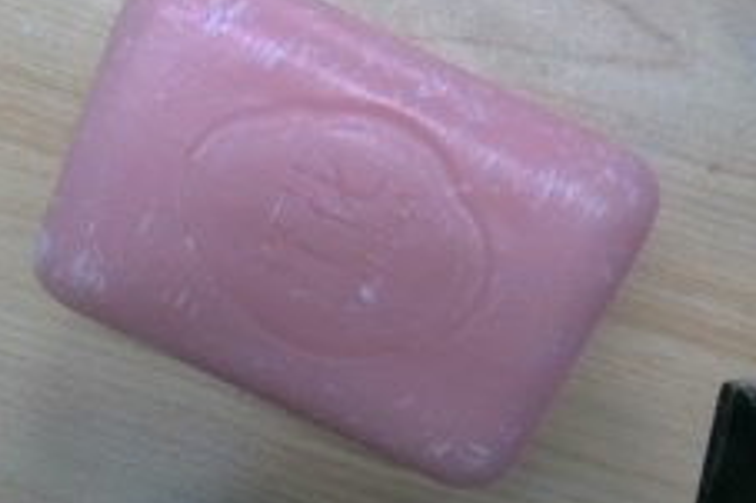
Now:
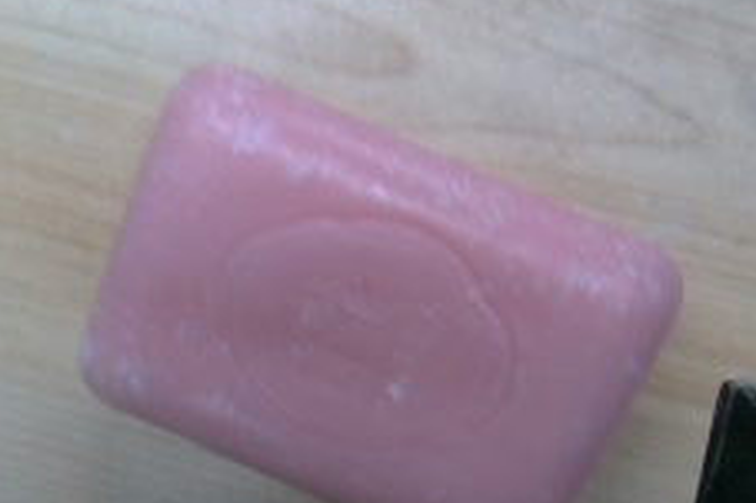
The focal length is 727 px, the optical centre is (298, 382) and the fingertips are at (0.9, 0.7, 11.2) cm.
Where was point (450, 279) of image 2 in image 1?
[427, 177]
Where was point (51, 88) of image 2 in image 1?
out of view
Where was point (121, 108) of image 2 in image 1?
[84, 1]
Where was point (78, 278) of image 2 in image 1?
[34, 183]
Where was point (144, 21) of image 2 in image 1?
out of view
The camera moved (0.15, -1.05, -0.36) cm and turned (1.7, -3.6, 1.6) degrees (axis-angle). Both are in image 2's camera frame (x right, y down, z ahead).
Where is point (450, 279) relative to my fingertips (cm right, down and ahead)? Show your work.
Same point in image 1: (427, 177)
Lens distortion: small
Without the rotation = (427, 177) rotated by (-1.7, 3.6, -1.6) degrees = (468, 193)
Disparity in y = 193 - 279 = -86 px
Pixels from centre = 193 - 382 = -189 px
Depth = (focal length × move down - pixels from centre × move ahead) / disparity = (727 × (-1.05) - (-189) × (-0.36)) / (-86) = (-763.35 - 68.04) / (-86) = -831.39 / (-86) = 9.7 cm
Right of the camera = (x - centre x) × depth / focal length = (450 - 298) × 9.7 / 727 = 2.0 cm
Down from the camera = (y - centre y) × depth / focal length = (279 - 382) × 9.7 / 727 = -1.4 cm
Offset = (right, down, depth) - fingertips = (2.0, -1.4, 9.7) - (0.9, 0.7, 11.2) = (1.1, -2.1, -1.5) cm
Between the fingers? no
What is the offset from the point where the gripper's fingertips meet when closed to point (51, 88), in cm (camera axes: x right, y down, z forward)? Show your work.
Same point in image 1: out of view, so can't triangulate
Depth by eye ≈ 12.7 cm
Right of the camera = (x - centre x) × depth / focal length = (51 - 298) × 12.7 / 727 = -4.3 cm
Down from the camera = (y - centre y) × depth / focal length = (88 - 382) × 12.7 / 727 = -5.1 cm
Offset = (right, down, depth) - fingertips = (-4.3, -5.1, 12.7) - (0.9, 0.7, 11.2) = (-5.2, -5.8, 1.5) cm
Between the fingers? no
